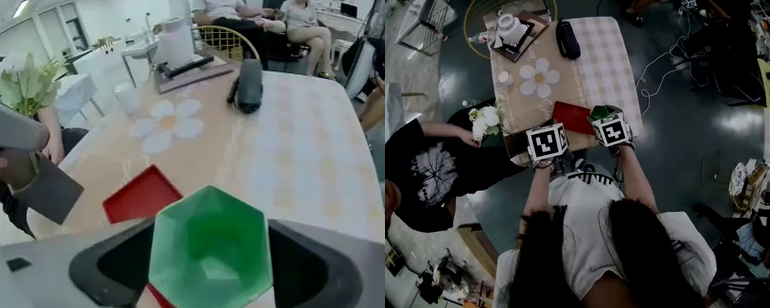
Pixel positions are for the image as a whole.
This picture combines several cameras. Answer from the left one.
Prompt: Say which is nearer to the lens: the spot at pixel (142, 103) or the spot at pixel (249, 80). Use a full sentence.
Response: Between the spot at pixel (142, 103) and the spot at pixel (249, 80), the lens is nearest to the spot at pixel (249, 80).

Prompt: Can you tell how far the tray at (136, 194) is from the camera? Use a full sentence.
Response: The distance between the lens and the tray at (136, 194) is 243 millimeters.

Prompt: What is the depth separation between the spot at pixel (271, 205) and the spot at pixel (93, 145), the farther of the two? Use a full sentence.
Response: The depth gap between the spot at pixel (271, 205) and the farther spot at pixel (93, 145) is 157 millimeters.

Prompt: Say whether the spot at pixel (166, 139) is located less than 400 millimeters from the camera that shot this. (yes/no)
Response: yes

Prompt: Give the 3D distance separating the spot at pixel (74, 206) and the tray at (136, 194). Use a full sentence.
Response: Measured point to point, the spot at pixel (74, 206) and the tray at (136, 194) are 137 millimeters apart.

